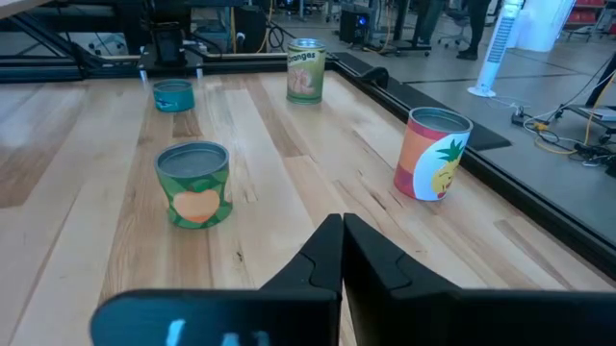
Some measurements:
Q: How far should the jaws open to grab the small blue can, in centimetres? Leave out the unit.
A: 5.9
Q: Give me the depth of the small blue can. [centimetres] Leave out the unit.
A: 49.6
